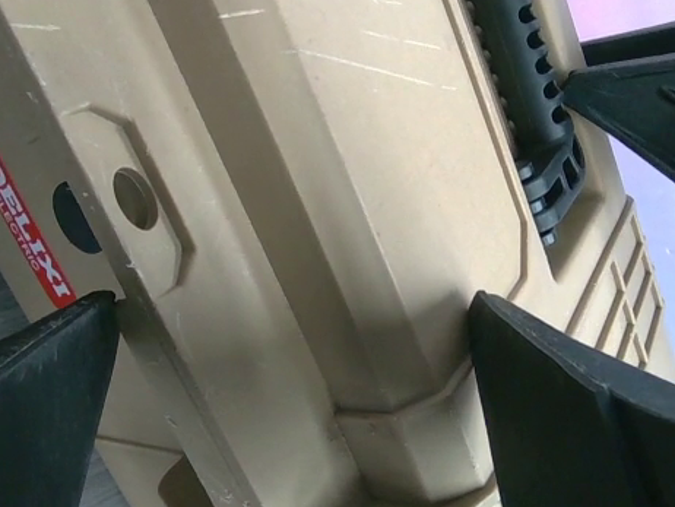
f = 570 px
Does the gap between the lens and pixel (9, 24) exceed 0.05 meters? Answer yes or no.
Yes

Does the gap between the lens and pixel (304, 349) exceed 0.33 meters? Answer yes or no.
No

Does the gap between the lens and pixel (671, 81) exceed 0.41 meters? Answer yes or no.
No

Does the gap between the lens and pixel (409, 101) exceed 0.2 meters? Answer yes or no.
No

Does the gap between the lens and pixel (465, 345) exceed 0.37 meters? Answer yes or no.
No

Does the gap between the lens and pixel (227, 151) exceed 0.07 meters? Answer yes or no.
Yes

